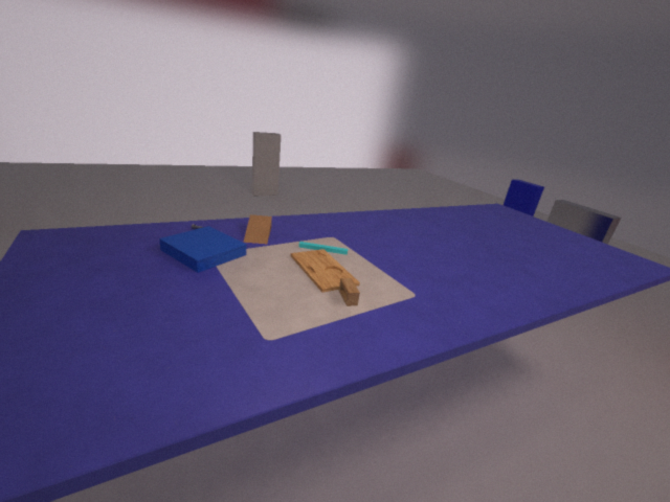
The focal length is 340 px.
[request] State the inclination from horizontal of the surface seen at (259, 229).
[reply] 18 degrees
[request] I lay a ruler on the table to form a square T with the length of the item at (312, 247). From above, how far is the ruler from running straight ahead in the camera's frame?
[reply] 6 degrees
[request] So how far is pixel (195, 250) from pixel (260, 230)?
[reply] 23.8 centimeters
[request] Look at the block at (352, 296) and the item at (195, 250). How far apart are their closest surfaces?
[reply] 27.7 centimeters
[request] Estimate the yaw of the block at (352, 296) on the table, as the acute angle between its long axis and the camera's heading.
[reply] 19 degrees
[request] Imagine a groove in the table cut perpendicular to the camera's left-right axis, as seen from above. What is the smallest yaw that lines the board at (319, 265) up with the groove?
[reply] 32 degrees
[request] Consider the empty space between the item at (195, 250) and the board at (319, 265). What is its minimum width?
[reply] 11.6 centimeters
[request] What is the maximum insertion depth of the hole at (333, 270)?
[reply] 0.7 centimeters
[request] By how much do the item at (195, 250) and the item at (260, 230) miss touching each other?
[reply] 5.1 centimeters
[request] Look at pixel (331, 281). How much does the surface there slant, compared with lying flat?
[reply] 1 degree
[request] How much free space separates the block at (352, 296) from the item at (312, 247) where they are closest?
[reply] 19.5 centimeters
